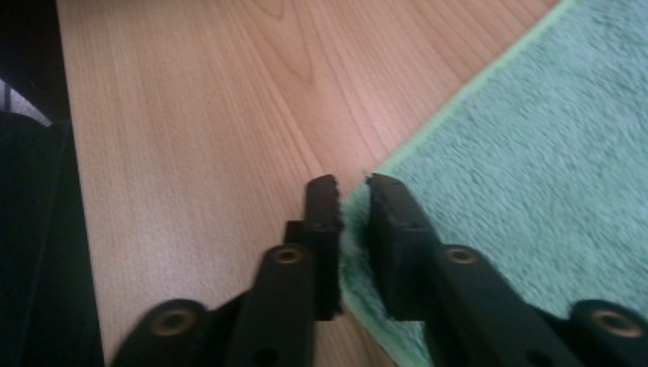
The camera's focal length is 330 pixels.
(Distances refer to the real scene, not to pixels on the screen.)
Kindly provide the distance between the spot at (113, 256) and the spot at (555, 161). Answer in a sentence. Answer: The real-world distance between the spot at (113, 256) and the spot at (555, 161) is approximately 0.162 m.
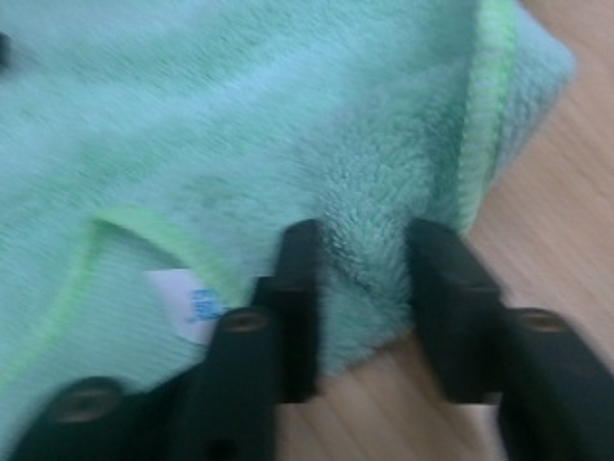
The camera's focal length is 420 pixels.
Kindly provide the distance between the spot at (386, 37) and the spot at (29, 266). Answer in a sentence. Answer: The real-world distance between the spot at (386, 37) and the spot at (29, 266) is approximately 0.123 m.
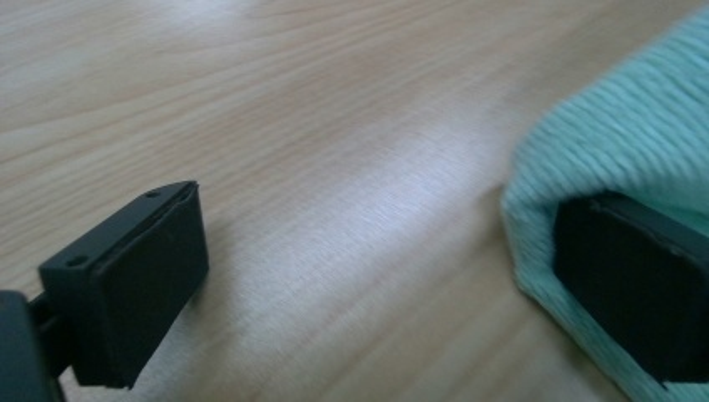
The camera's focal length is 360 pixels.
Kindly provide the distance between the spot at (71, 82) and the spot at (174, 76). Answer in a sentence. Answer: The real-world distance between the spot at (71, 82) and the spot at (174, 76) is approximately 0.033 m.
